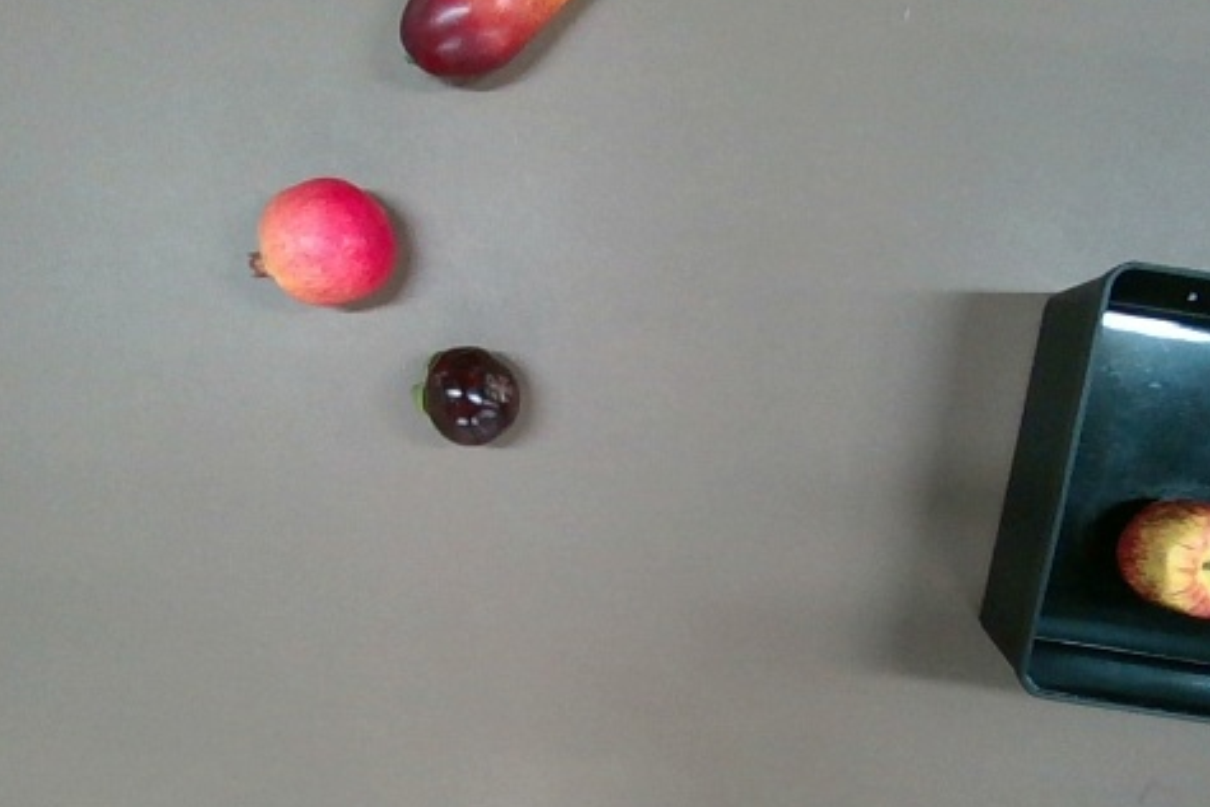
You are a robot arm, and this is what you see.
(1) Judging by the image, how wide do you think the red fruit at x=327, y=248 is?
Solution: 8.0 cm
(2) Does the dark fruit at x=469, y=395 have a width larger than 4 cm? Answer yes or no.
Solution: yes
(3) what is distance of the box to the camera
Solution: 62.0 cm
